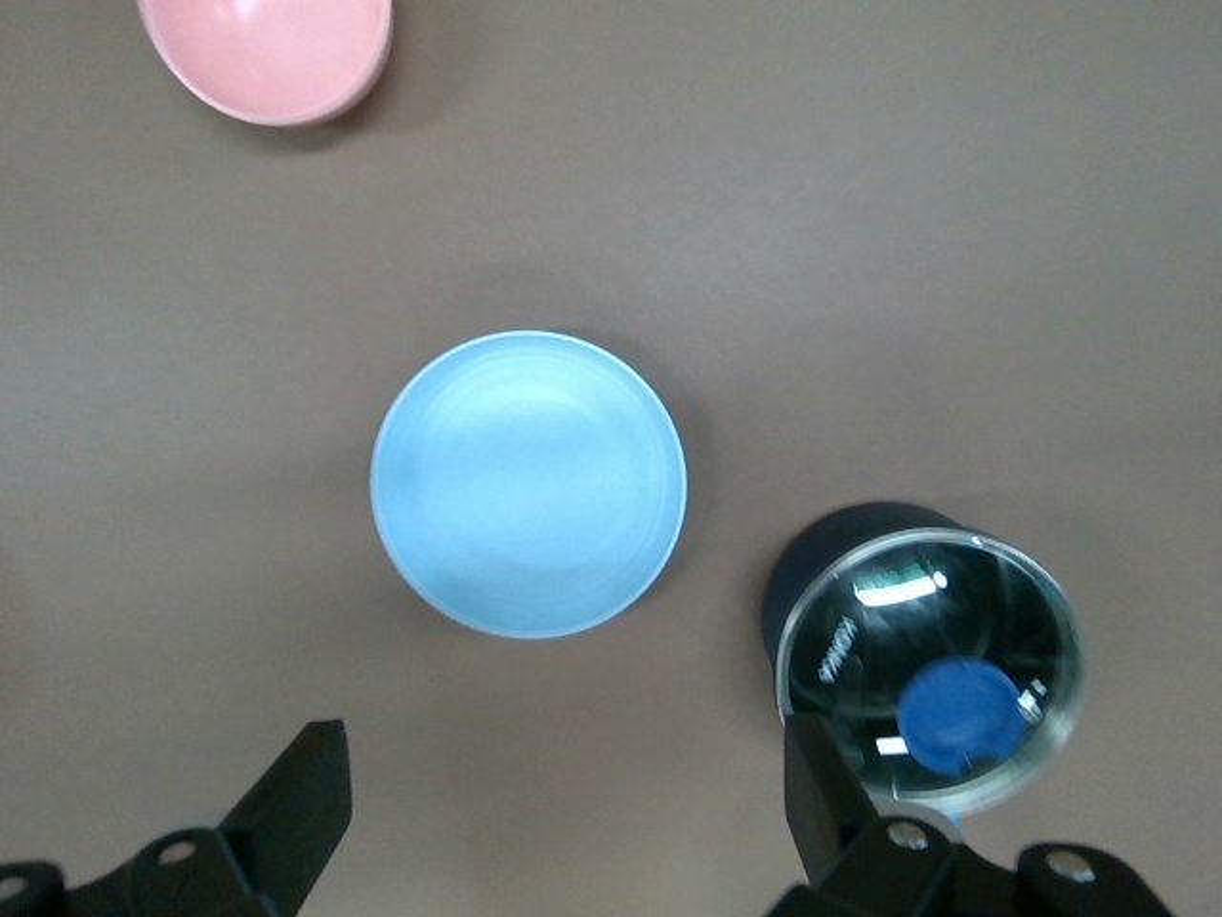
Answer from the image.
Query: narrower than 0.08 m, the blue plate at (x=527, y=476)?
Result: no
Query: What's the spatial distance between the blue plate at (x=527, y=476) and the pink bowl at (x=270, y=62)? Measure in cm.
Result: around 29.6 cm
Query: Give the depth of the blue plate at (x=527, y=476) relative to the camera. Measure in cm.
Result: around 48.9 cm
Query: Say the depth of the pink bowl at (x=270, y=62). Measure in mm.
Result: around 441 mm
